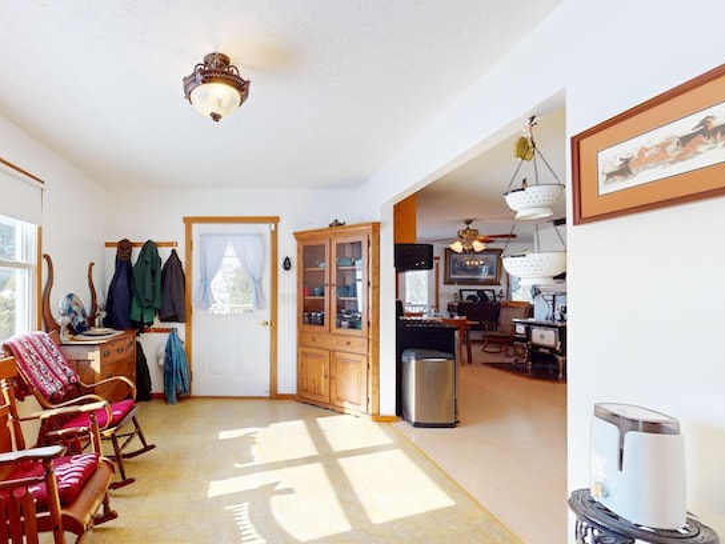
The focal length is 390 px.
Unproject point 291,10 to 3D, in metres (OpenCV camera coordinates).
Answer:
(-0.29, -1.05, 1.55)

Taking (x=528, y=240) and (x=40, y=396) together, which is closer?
(x=40, y=396)

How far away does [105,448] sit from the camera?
2.98 meters

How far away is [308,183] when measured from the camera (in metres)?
4.27

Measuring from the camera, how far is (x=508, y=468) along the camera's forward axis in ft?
9.45

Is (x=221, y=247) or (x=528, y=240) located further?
(x=528, y=240)

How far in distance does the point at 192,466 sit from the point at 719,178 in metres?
3.14

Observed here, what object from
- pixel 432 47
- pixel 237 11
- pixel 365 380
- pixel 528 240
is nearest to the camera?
pixel 237 11

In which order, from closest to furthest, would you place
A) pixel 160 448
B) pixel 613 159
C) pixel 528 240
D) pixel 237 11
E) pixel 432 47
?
pixel 613 159 → pixel 237 11 → pixel 432 47 → pixel 160 448 → pixel 528 240

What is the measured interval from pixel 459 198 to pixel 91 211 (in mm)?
4263

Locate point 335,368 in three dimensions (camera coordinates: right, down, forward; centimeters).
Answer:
(-29, 101, 406)

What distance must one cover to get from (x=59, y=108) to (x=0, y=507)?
220 cm

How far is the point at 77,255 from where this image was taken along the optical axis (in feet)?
12.0

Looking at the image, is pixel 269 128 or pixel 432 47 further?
pixel 269 128

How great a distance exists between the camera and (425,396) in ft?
12.1

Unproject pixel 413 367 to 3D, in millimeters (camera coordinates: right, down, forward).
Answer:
(475, 901, 3717)

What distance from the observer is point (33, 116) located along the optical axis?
8.06ft

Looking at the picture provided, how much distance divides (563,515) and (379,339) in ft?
6.38

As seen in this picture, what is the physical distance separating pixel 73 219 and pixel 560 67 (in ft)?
13.3

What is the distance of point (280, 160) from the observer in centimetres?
346

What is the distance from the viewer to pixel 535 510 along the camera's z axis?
234 centimetres

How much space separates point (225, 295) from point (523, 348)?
4686 mm

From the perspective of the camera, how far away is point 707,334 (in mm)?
1051
